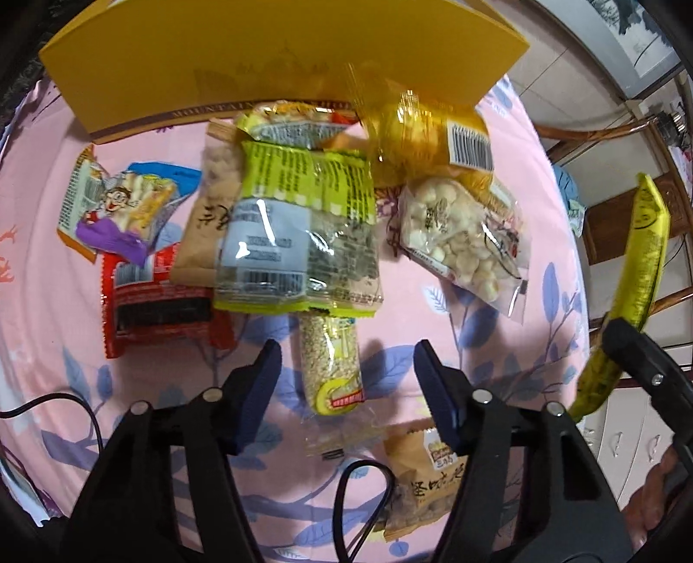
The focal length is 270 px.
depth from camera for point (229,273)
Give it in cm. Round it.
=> 10 cm
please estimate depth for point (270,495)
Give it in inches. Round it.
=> 5 in
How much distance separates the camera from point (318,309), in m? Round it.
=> 0.12 m
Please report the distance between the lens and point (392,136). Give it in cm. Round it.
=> 12 cm
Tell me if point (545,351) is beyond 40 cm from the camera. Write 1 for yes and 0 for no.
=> 0
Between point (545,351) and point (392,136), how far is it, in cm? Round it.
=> 22 cm
